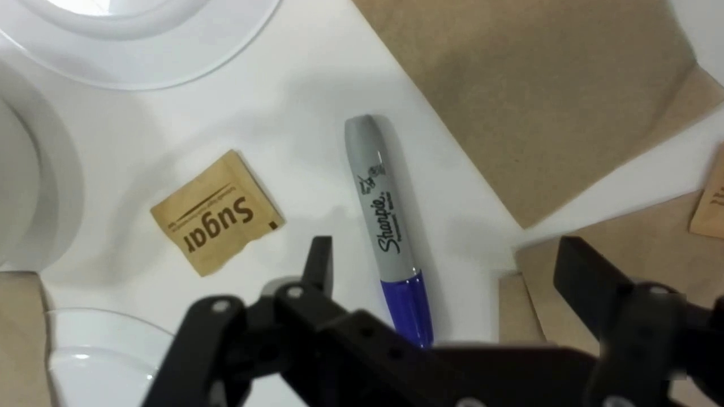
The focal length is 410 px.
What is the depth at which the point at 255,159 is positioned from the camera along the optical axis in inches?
8.66

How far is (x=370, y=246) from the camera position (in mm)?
230

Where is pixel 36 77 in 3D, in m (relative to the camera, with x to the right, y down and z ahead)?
(-0.170, -0.066, 0.215)

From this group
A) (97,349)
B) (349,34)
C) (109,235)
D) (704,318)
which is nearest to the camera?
(704,318)

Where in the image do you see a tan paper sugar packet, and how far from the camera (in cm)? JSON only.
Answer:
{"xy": [218, 213], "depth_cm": 22.5}

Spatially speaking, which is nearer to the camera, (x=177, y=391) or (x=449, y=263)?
(x=177, y=391)

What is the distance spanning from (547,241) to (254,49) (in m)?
0.180

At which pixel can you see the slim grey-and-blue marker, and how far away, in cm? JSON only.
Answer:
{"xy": [387, 226], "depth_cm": 21.3}

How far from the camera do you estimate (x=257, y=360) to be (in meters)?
0.114

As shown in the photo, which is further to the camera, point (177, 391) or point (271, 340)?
point (271, 340)

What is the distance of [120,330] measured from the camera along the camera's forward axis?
256 millimetres

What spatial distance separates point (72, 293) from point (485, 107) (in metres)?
0.263

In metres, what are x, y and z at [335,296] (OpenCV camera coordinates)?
(-0.018, 0.054, 0.241)

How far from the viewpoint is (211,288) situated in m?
0.245

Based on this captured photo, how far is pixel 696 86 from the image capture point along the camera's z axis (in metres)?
0.193

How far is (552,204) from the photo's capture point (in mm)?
215

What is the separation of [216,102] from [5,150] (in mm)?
95

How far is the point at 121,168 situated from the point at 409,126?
158 mm

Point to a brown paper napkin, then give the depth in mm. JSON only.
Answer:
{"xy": [531, 102], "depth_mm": 201}

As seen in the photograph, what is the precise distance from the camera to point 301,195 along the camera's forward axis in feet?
0.735

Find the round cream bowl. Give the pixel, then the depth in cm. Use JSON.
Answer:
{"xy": [14, 181], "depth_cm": 19.2}
